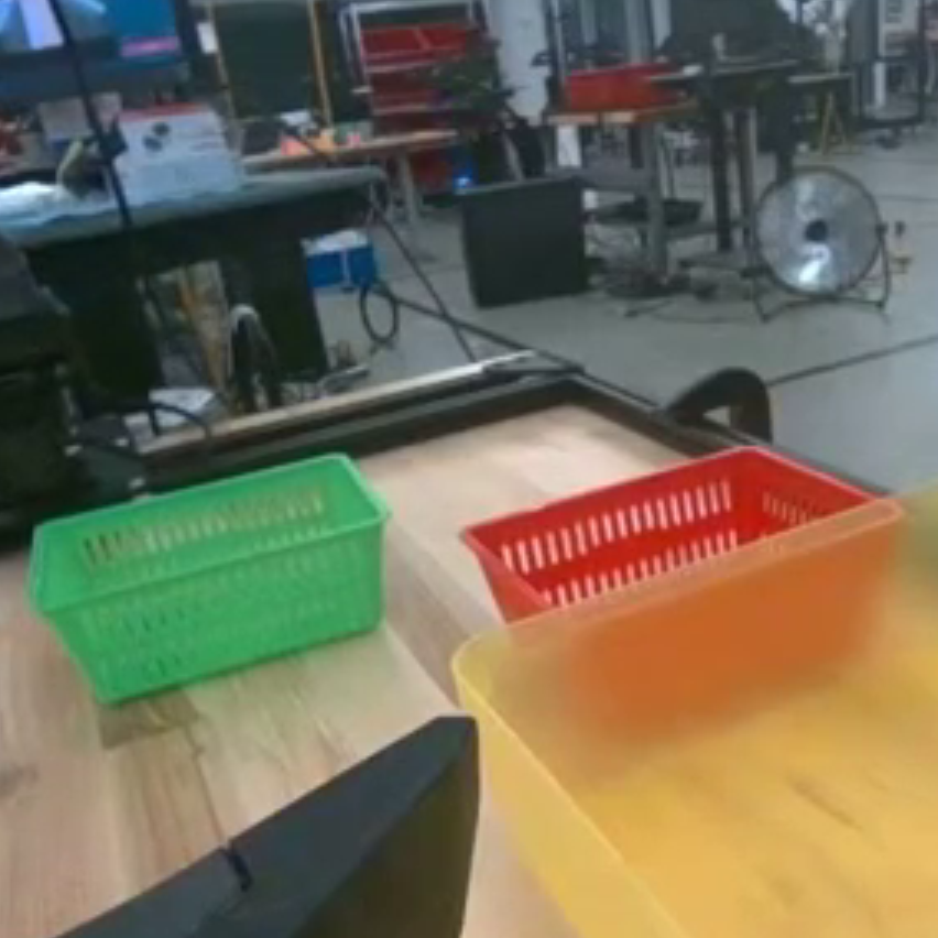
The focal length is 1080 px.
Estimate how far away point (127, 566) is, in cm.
53.7
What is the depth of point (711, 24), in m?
4.423
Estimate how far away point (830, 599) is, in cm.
41.4
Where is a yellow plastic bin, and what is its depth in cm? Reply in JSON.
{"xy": [744, 840], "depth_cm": 34.6}
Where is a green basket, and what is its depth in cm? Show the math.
Pixel: (203, 579)
Opposite edges: (46, 620), (380, 540)
Size in pixels = √((380 − 46)² + (620 − 540)²) = 343 px
Actual size ≈ 14.1 cm
Depth = focal length × actual size / size in pixels = 1080 × 14.1 / 343 = 44.4 cm
